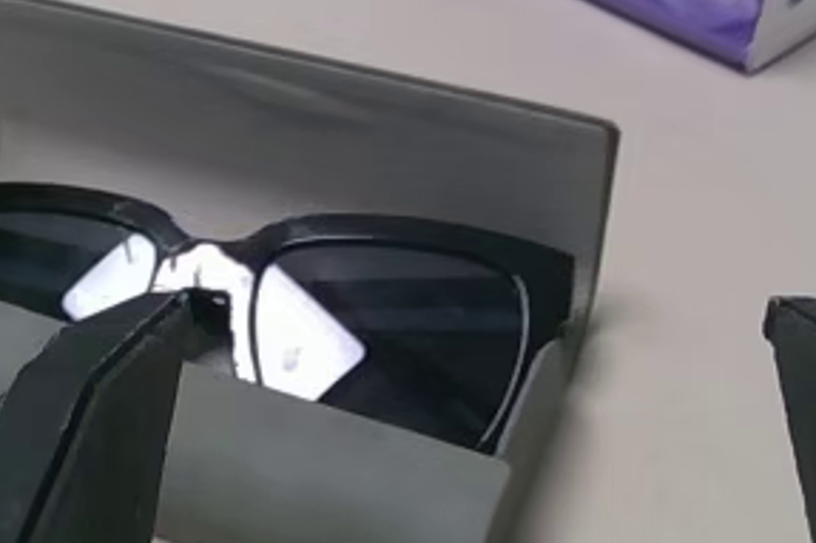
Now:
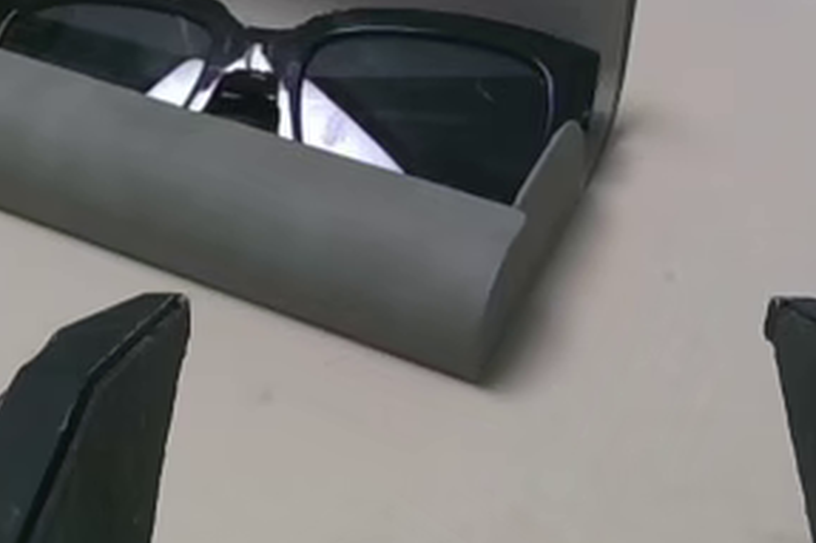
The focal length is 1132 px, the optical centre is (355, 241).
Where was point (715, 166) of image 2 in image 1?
[698, 363]
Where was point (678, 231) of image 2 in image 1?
[667, 445]
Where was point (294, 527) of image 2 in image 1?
out of view
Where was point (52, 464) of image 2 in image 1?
on the gripper
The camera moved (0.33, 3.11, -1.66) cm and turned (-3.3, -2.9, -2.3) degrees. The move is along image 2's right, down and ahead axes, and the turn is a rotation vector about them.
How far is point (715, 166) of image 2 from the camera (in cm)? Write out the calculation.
Same point in image 1: (698, 363)
Lens distortion: small
With the camera's turn undone = (698, 363) rotated by (3.3, 2.9, 2.3) degrees = (756, 314)
Parallax in y = 314 - 166 = 148 px
Pixels from centre = 314 - 241 = 73 px
Depth = (focal length * move down - pixels from centre * move ahead) / parallax = (1132 * 3.11 - 73 * (-1.66)) / 148 = (3520.52 - (-121.18)) / 148 = 3641.7 / 148 = 24.6 cm
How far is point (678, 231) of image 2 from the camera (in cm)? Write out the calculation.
Same point in image 1: (667, 445)
Lens distortion: small
With the camera's turn undone = (667, 445) rotated by (3.3, 2.9, 2.3) degrees = (719, 394)
Parallax in y = 394 - 231 = 163 px
Pixels from centre = 394 - 241 = 153 px
Depth = (focal length * move down - pixels from centre * move ahead) / parallax = (1132 * 3.11 - 153 * (-1.66)) / 163 = (3520.52 - (-253.98)) / 163 = 3774.5 / 163 = 23.2 cm
